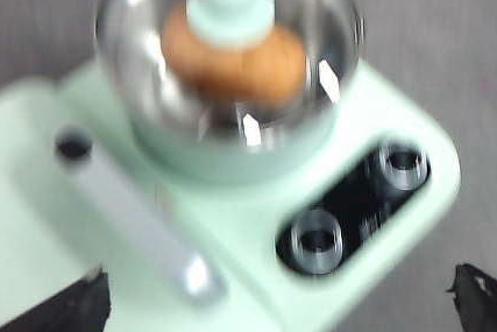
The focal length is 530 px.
### What is the lateral distance, with direction, from the gripper tips to the orange-brown potato at pixel 234,63?
left: 3.0 cm

### How deep is the orange-brown potato at pixel 234,63 relative to the fingertips, in the gripper's pointing direction?
around 20.6 cm

